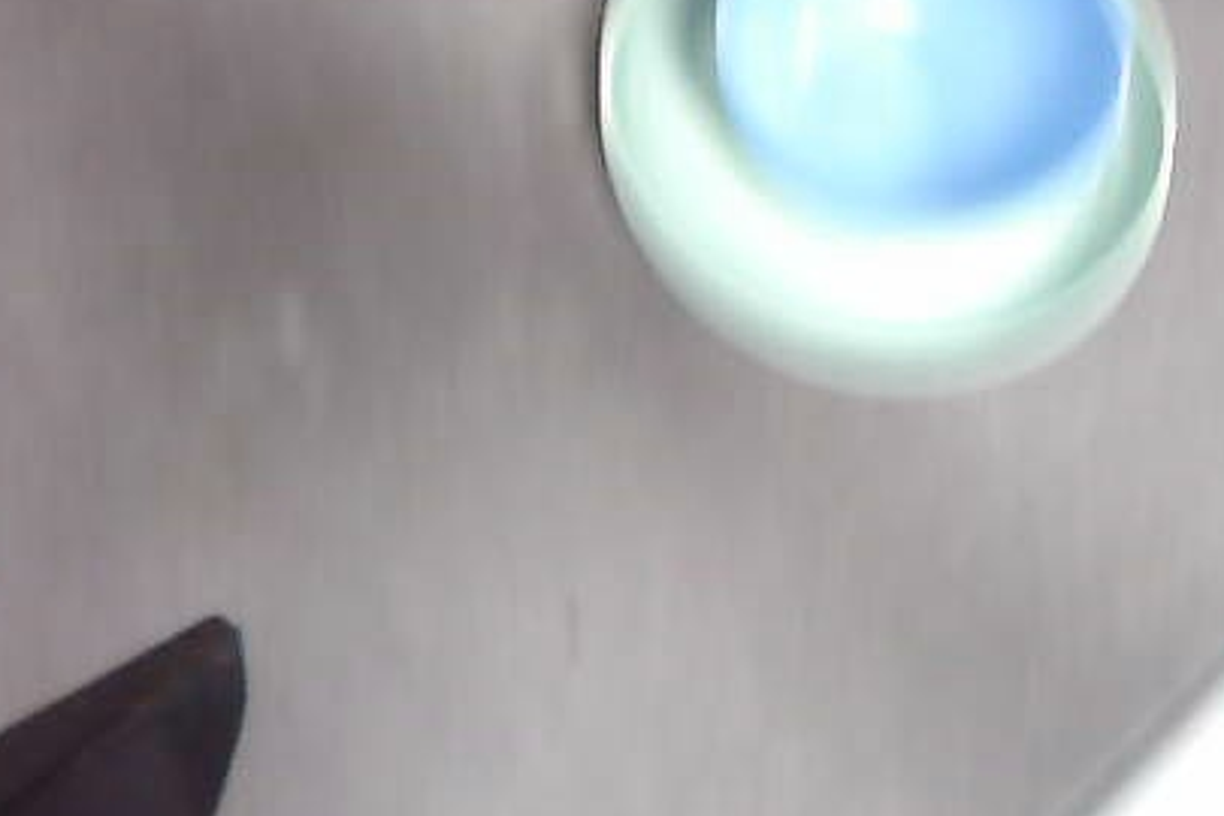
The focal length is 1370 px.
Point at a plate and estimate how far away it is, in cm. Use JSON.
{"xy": [766, 240], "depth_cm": 46.5}
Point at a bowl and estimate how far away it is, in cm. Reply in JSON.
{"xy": [917, 31], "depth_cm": 49.0}
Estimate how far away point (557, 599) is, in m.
0.434
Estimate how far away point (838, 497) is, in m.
0.452
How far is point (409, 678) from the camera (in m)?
0.422
